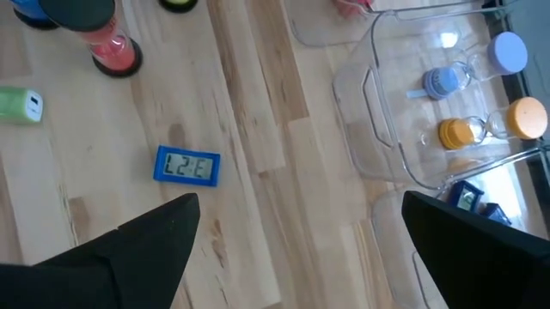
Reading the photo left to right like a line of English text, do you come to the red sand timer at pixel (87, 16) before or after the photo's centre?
before
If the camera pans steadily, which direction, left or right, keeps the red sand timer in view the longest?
left
